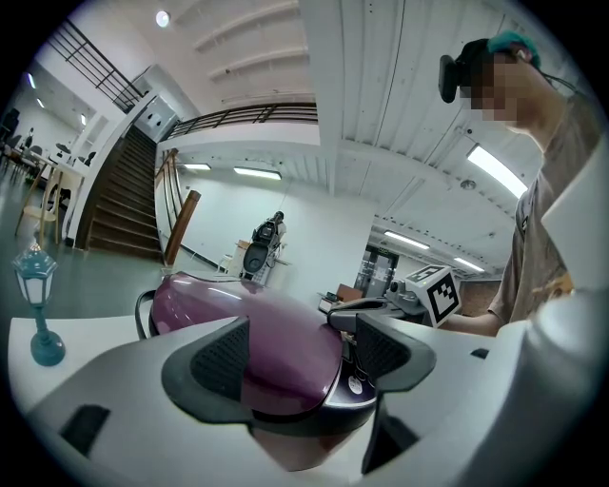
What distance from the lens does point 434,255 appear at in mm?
3773

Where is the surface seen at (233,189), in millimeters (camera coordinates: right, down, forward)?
(-1854, -1468, 3420)

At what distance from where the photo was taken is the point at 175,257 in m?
1.938

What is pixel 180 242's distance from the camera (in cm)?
196.8

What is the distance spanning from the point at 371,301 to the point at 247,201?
359.4 centimetres

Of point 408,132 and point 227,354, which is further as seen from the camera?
point 408,132

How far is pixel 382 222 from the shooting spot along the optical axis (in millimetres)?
3508

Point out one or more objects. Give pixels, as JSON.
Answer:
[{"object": "purple lid", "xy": [277, 334]}]

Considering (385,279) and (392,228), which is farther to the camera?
(385,279)

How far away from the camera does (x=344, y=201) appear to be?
114.73 inches

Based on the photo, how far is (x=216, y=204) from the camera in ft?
11.272

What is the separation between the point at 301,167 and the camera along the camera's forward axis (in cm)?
271.8

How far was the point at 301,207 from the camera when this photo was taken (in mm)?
3023

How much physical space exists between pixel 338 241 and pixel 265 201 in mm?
1864

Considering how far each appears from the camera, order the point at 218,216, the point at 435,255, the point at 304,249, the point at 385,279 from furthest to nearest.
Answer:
the point at 385,279 → the point at 435,255 → the point at 218,216 → the point at 304,249

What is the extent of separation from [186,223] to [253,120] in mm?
2423

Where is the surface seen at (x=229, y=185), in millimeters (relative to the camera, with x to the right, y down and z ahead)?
(-2007, -1611, 3469)

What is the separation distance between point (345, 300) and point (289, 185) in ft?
8.940
